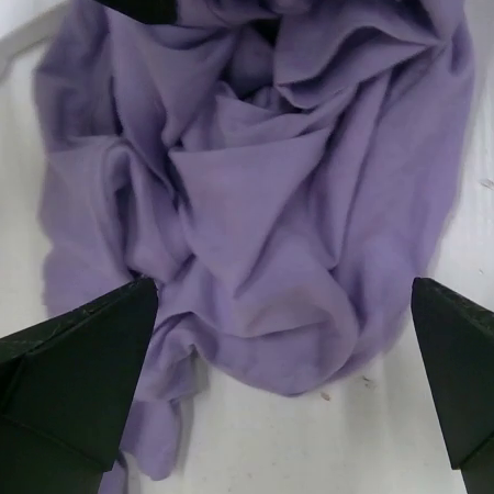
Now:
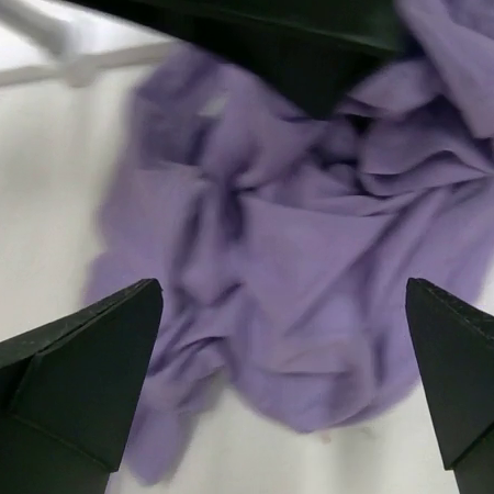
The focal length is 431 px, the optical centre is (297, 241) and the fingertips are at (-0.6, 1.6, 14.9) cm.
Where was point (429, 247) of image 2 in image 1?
[383, 155]
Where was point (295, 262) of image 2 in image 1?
[233, 211]
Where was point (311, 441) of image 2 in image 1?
[310, 402]
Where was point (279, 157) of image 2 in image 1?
[184, 95]
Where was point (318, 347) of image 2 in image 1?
[281, 300]
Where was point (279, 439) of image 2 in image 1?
[277, 407]
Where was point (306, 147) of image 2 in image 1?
[215, 76]
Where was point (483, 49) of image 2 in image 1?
out of view
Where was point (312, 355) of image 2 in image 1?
[277, 310]
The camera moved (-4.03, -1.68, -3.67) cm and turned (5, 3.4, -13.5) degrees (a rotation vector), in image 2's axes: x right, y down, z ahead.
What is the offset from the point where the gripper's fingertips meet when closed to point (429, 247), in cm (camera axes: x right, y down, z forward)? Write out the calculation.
Match in image 1: (383, 155)
Lens distortion: small
With the camera's turn undone = (383, 155) rotated by (-5, -3.4, 13.5) degrees = (369, 213)
Shift in x = 369 − 429 = -60 px
Pixels from centre = 369 − 297 = 72 px
Depth = (focal length × move right − pixels from centre × move ahead) / shift = (431 × (-4.03) − 72 × (-3.67)) / (-60) = (-1736.93 − (-264.24)) / (-60) = -1472.69 / (-60) = 24.5 cm
Right of the camera = (x − centre x) × depth / focal length = (429 − 297) × 24.5 / 431 = 7.5 cm
Down from the camera = (y − centre y) × depth / focal length = (247 − 241) × 24.5 / 431 = 0.3 cm
Offset = (right, down, depth) − fingertips = (7.5, 0.3, 24.5) − (-0.6, 1.6, 14.9) = (8.1, -1.3, 9.6) cm
Between the fingers? no
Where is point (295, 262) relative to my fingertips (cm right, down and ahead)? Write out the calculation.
Match in image 1: (233, 211)
Lens distortion: small
With the camera's turn undone = (233, 211) rotated by (-5, -3.4, 13.5) degrees = (212, 231)
Shift in x = 212 − 295 = -83 px
Pixels from centre = 212 − 297 = -85 px
Depth = (focal length × move right − pixels from centre × move ahead) / shift = (431 × (-4.03) − (-85) × (-3.67)) / (-83) = (-1736.93 − 311.95) / (-83) = -2048.88 / (-83) = 24.7 cm
Right of the camera = (x − centre x) × depth / focal length = (295 − 297) × 24.7 / 431 = -0.1 cm
Down from the camera = (y − centre y) × depth / focal length = (262 − 241) × 24.7 / 431 = 1.2 cm
Offset = (right, down, depth) − fingertips = (-0.1, 1.2, 24.7) − (-0.6, 1.6, 14.9) = (0.5, -0.4, 9.8) cm
Between the fingers? no
